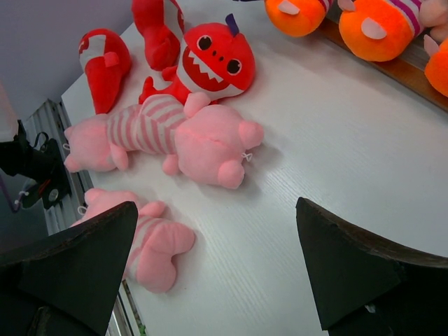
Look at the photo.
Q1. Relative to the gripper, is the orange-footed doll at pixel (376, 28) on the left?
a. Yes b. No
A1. b

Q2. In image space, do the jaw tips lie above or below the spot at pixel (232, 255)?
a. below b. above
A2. b

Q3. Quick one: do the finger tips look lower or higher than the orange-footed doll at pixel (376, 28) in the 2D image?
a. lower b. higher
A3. a

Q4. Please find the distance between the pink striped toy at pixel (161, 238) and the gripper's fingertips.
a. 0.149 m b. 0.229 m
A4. b

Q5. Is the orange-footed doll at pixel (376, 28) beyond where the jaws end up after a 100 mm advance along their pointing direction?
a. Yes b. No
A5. a

